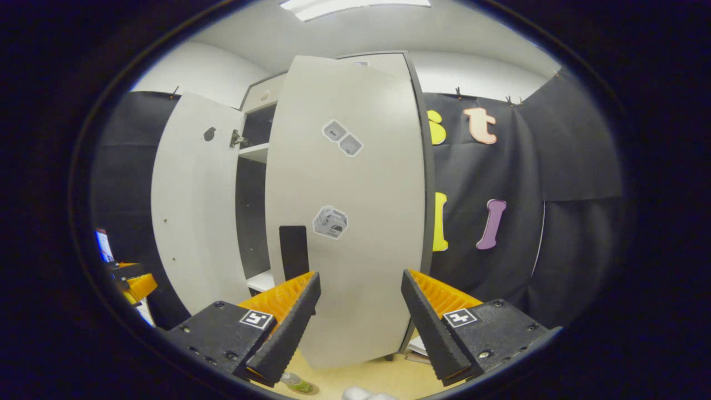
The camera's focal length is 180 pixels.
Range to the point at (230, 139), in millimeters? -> 383 mm.
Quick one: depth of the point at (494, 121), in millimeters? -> 659 mm.
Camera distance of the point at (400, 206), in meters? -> 0.275 m.
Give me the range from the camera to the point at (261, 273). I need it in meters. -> 0.523 m.
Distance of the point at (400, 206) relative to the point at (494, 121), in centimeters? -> 96.1 cm.
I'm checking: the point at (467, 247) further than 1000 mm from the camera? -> Nope.
